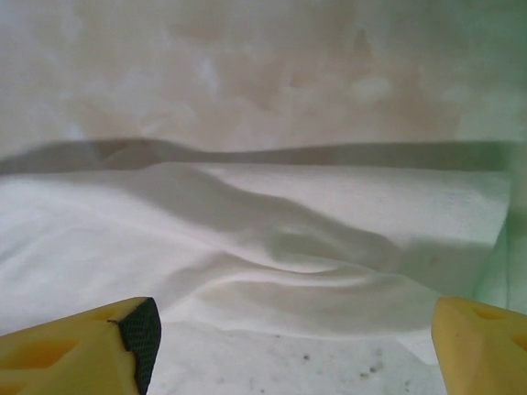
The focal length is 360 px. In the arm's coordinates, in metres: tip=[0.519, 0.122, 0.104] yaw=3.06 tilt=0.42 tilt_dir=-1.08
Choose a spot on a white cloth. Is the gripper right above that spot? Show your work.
White cloth: at (323, 255)
Where the gripper would land: (335, 232)
Error right in the image: about -0.006 m
Error up in the image: about -0.012 m
Image right, in the arm's axes = (cos(yaw), sin(yaw)) = (cos(3.06), sin(3.06)) = (-0.997, 0.082)
Image up, in the arm's axes = (-sin(yaw), cos(yaw)) = (-0.082, -0.997)
Move = error right * image right + error up * image up = -0.006 * (-0.997, 0.082) + (-0.012) * (-0.082, -0.997) = (0.007, 0.011) m
New position = tip + move = (0.519, 0.122) + (0.007, 0.011) = (0.526, 0.133) m
Length of the move = sqrt(0.007^2 + 0.011^2) = 0.013 m
Lined up (within 0.02 m)? 0.013 < 0.02, so yes
